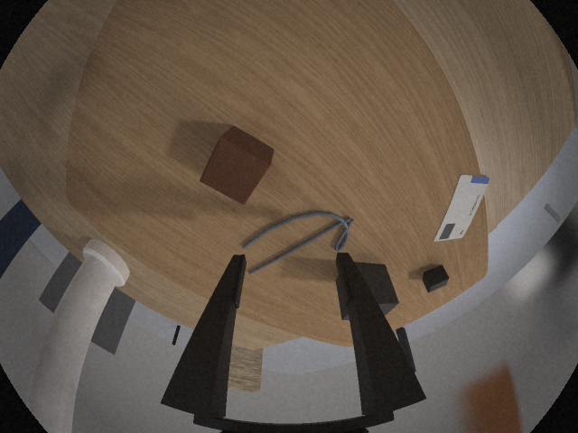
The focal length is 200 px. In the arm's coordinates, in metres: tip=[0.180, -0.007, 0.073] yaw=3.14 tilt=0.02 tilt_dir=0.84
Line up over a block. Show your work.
Block: at (237, 164)
Going straight down, the gripper lands at: (290, 224)
Offset right in the image ≈ -0.029 m
Offset up in the image ≈ 0.070 m
Image right, in the arm's axes = (cos(yaw), sin(yaw)) = (cos(3.14), sin(3.14)) = (-1.000, 0.002)
Image up, in the arm's axes = (-sin(yaw), cos(yaw)) = (-0.002, -1.000)
Move = offset right × image right + offset up × image up = -0.029 × (-1.000, 0.002) + 0.070 × (-0.002, -1.000) = (0.029, -0.070) m
Goal = tip + move = (0.180, -0.007) + (0.029, -0.070) = (0.209, -0.077) m
Distance to move = √(0.029² + (-0.070)²) = 0.076 m
Lined up already (within 0.02 m)? 0.076 ≥ 0.02, so no
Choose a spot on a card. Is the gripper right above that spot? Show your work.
Card: at (462, 207)
Going straight down, the gripper lands at: (290, 224)
Offset right in the image ≈ 0.185 m
Offset up in the image ≈ 0.018 m
Image right, in the arm's axes = (cos(yaw), sin(yaw)) = (cos(3.14), sin(3.14)) = (-1.000, 0.002)
Image up, in the arm's axes = (-sin(yaw), cos(yaw)) = (-0.002, -1.000)
Move = offset right × image right + offset up × image up = 0.185 × (-1.000, 0.002) + 0.018 × (-0.002, -1.000) = (-0.185, -0.018) m
Goal = tip + move = (0.180, -0.007) + (-0.185, -0.018) = (-0.005, -0.025) m
Distance to move = √((-0.185)² + (-0.018)²) = 0.186 m
Lined up (within 0.02 m)? 0.186 ≥ 0.02, so no
